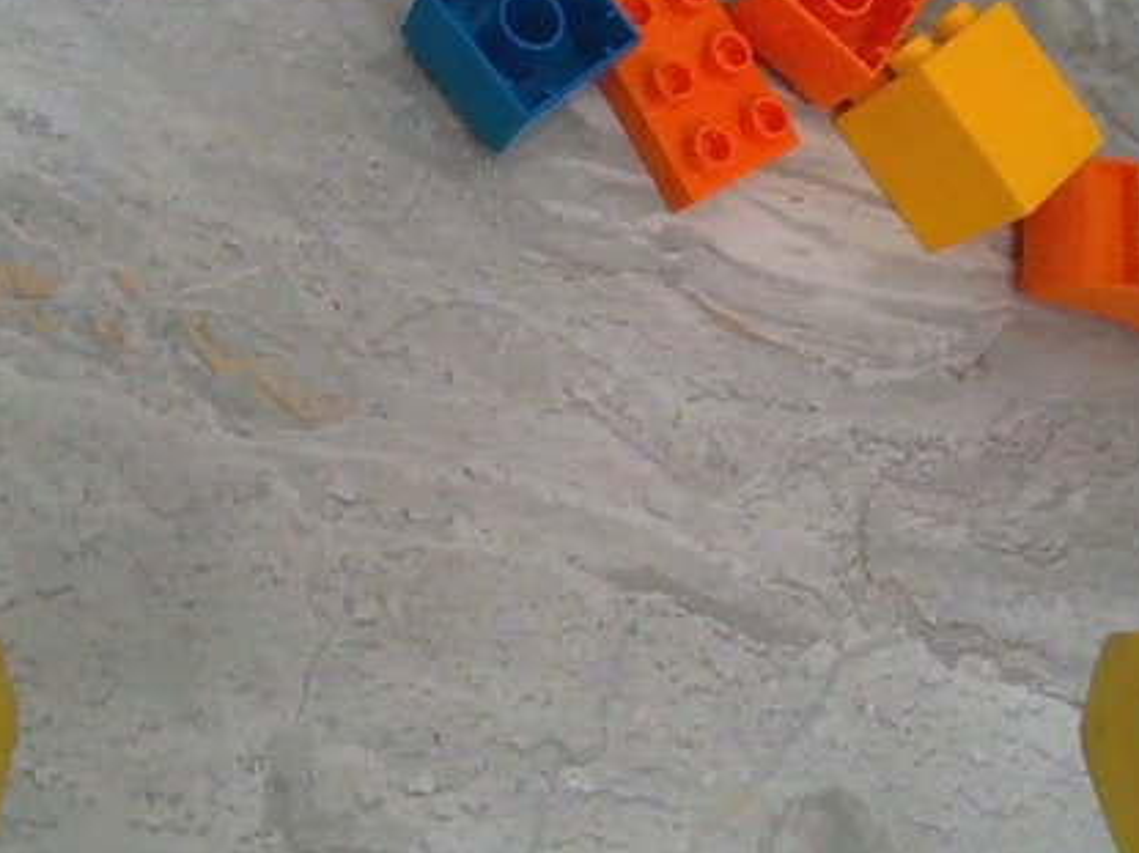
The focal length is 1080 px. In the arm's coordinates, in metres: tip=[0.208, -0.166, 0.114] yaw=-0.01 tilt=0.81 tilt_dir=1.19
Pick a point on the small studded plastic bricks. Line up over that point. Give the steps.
Small studded plastic bricks: at (698, 56)
Where the gripper would land: (338, 655)
Gap right in the picture ~ 0.067 m
Gap up in the picture ~ 0.120 m
Picture right, in the arm's axes = (cos(yaw), sin(yaw)) = (cos(-0.01), sin(-0.01)) = (1.000, -0.010)
Picture up, in the arm's axes = (-sin(yaw), cos(yaw)) = (0.010, 1.000)
Move = gap right * picture right + gap up * picture up = 0.067 * (1.000, -0.010) + 0.120 * (0.010, 1.000) = (0.068, 0.119) m
New position = tip + move = (0.208, -0.166) + (0.068, 0.119) = (0.276, -0.047) m
Distance to move = sqrt(0.068**2 + 0.119**2) = 0.137 m
Lined up before moving (within 0.02 m)? 0.137 >= 0.02, so no
